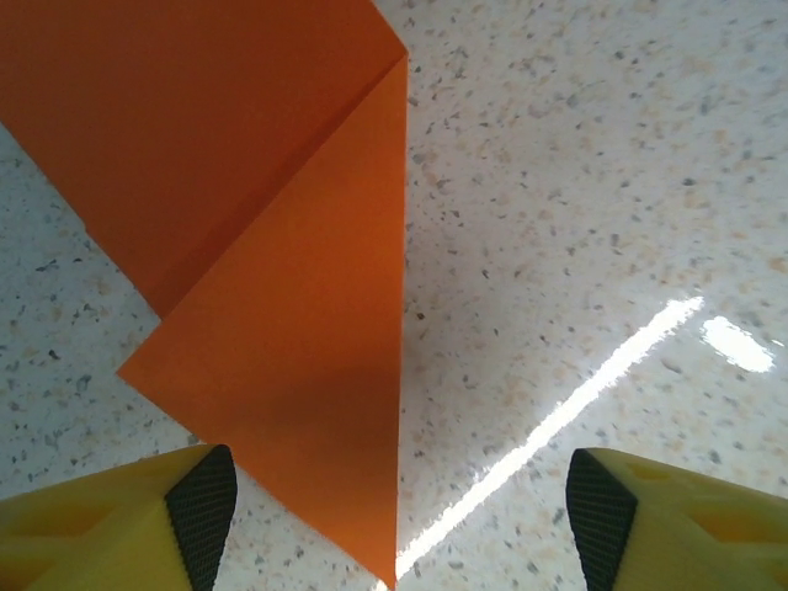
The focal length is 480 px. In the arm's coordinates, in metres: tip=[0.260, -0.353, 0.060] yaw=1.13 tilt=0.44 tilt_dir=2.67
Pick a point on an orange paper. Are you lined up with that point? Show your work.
Orange paper: at (219, 138)
Where the gripper would land: (399, 409)
Gap right in the image ≈ -0.050 m
Gap up in the image ≈ 0.076 m
Image right, in the arm's axes = (cos(yaw), sin(yaw)) = (cos(1.13), sin(1.13)) = (0.427, 0.904)
Image up, in the arm's axes = (-sin(yaw), cos(yaw)) = (-0.904, 0.427)
Move = gap right * image right + gap up * image up = -0.050 * (0.427, 0.904) + 0.076 * (-0.904, 0.427) = (-0.090, -0.013) m
Goal = tip + move = (0.260, -0.353) + (-0.090, -0.013) = (0.170, -0.366) m
Distance to move = sqrt((-0.090)^2 + (-0.013)^2) = 0.091 m
Lined up (within 0.02 m)? 0.091 >= 0.02, so no
